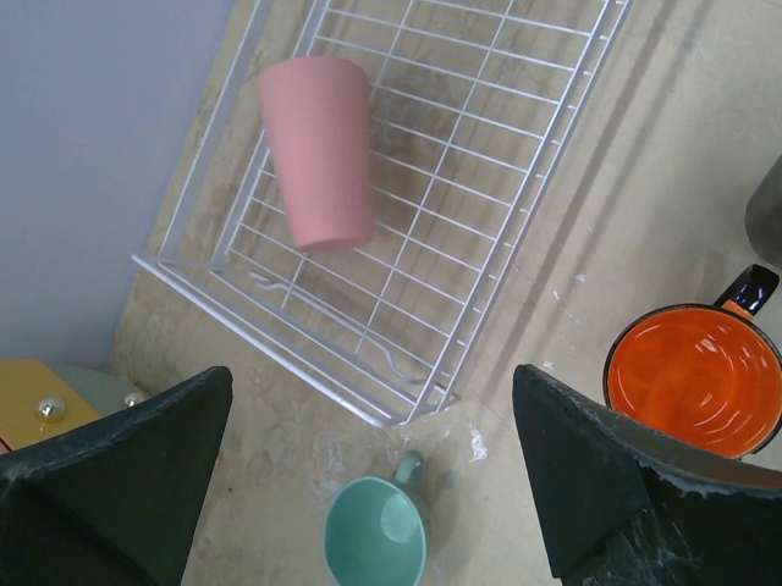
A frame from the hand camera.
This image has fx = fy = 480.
Measure how far the orange mug seen at 693,371 is from the gripper's fingertips. Use centimeters. Roughly is fine. Leave out the unit.
27
What side-to-side motion aligns the claw with the pink tumbler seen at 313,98 (centimeters)? Roughly is fine. Leave out the unit. Use signs: + is left.
+5
remaining gripper advance to the teal-green mug seen at 375,518 (centimeters)? Roughly is fine. Leave out the unit.
5
Relative to the hand, does the rack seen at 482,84 fall on the left or right?
right
How far is it, along the gripper's heading, from the fingertips to the rack (centimeters)? Roughly is fine. Leave out the unit.
33
